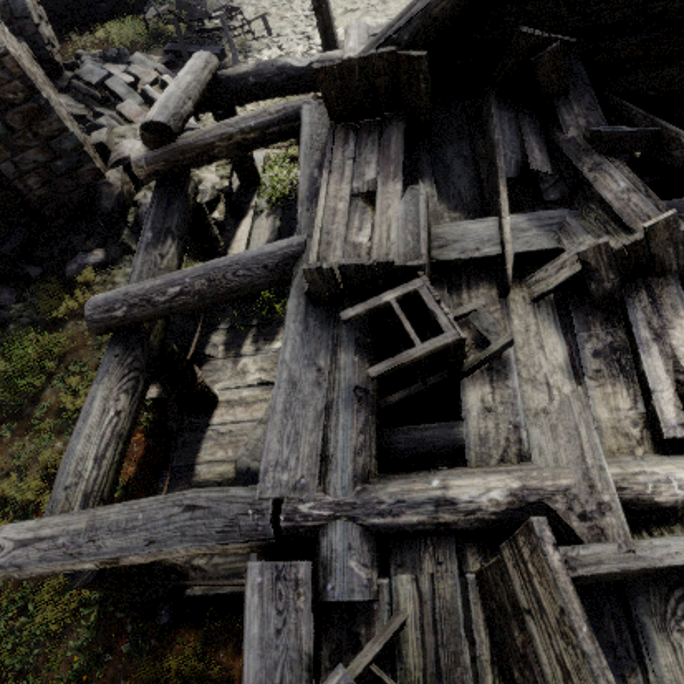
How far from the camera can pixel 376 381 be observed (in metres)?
3.79

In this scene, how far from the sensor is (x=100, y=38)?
15.3 meters

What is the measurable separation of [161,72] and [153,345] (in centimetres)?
1051

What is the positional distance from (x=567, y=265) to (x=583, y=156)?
3.96 feet

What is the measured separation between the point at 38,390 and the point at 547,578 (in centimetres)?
802

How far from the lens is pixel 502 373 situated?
12.0 ft

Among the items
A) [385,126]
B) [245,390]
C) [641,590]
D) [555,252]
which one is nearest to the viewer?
[641,590]

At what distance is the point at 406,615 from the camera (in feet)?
9.73

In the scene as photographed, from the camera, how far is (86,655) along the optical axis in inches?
244

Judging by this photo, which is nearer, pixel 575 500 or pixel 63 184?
pixel 575 500

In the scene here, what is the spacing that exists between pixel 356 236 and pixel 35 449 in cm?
604

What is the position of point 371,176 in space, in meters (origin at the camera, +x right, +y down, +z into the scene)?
(0.28, -1.49, 4.66)

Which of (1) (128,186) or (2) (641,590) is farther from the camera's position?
(1) (128,186)

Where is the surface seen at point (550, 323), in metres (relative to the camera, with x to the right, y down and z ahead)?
(1.54, -0.14, 3.84)

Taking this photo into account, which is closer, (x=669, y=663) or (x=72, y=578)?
(x=669, y=663)

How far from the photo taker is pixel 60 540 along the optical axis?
12.7ft

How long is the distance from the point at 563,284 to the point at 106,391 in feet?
13.8

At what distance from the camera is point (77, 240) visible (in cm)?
980

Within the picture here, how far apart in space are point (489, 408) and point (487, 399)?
6cm

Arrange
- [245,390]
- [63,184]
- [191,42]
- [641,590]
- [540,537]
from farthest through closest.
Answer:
[191,42], [63,184], [245,390], [641,590], [540,537]

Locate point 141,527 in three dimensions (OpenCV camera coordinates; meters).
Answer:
(-1.31, 1.22, 3.61)

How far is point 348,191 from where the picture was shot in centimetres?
460

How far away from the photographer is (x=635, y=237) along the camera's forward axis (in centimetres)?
335
